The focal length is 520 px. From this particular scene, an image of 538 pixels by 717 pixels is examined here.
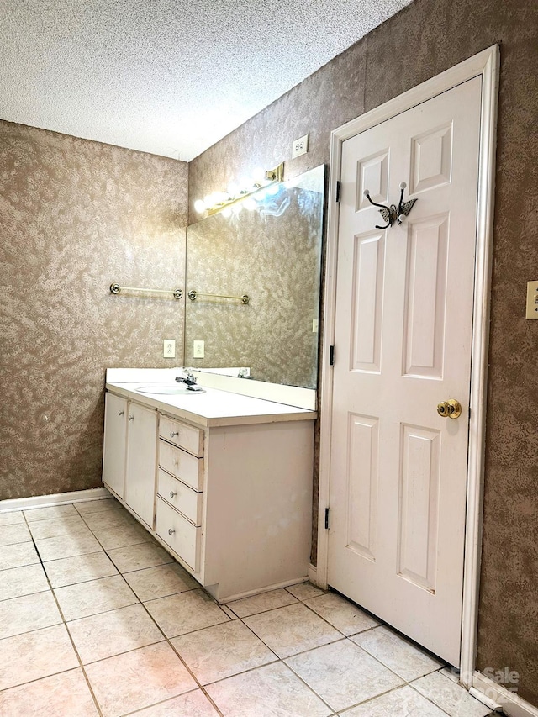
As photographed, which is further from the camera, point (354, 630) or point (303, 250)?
point (303, 250)

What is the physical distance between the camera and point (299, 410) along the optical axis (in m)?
2.30

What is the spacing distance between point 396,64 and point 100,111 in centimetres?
170

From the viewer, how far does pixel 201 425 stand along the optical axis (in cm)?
208

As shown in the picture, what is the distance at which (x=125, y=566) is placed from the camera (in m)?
2.42

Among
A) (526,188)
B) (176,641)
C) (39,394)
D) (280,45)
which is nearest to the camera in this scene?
(526,188)

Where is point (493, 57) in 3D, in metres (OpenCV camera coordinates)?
(0.67, -0.89, 1.54)

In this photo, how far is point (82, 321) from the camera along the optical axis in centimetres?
327

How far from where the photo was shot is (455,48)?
5.54 feet

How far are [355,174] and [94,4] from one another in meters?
1.17

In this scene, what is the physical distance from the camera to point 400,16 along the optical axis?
190cm

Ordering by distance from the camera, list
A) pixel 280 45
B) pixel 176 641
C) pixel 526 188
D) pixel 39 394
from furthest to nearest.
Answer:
pixel 39 394 > pixel 280 45 > pixel 176 641 > pixel 526 188

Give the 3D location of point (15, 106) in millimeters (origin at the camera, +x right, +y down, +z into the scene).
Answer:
(-1376, -1370, 2816)

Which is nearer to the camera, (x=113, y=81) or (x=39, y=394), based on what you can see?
(x=113, y=81)

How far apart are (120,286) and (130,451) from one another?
3.72ft

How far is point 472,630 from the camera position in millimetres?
1590

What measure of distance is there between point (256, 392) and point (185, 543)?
2.82ft

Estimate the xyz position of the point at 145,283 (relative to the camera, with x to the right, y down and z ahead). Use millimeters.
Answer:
(-826, -502, 3477)

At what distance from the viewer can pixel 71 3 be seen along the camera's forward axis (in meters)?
1.94

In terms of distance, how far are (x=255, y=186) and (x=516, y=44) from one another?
1.49 metres

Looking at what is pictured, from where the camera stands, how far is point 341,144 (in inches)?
86.0

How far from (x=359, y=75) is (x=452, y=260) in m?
0.95
